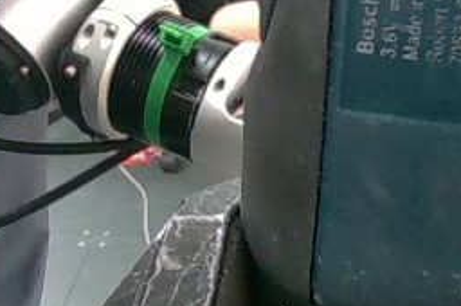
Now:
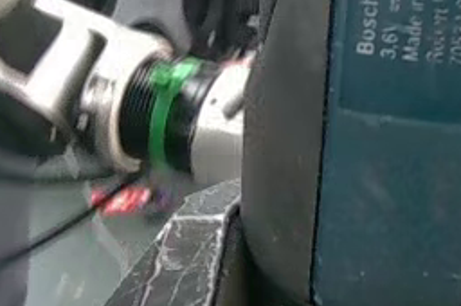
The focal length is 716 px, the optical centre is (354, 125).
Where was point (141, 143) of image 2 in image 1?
moved
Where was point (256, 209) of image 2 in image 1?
on the gripper
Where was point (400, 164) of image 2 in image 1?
moved
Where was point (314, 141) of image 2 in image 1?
on the gripper
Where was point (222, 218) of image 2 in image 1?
on the gripper
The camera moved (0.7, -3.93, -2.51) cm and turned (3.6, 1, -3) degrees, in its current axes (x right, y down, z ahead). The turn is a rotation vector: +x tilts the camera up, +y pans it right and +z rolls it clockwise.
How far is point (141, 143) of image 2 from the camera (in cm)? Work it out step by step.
Match in image 1: it moved, so can't triangulate
Depth by eye ≈ 33.0 cm
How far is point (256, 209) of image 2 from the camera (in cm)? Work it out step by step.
Match in image 1: it moves with the camera, so can't triangulate
Depth by eye ≈ 7.5 cm
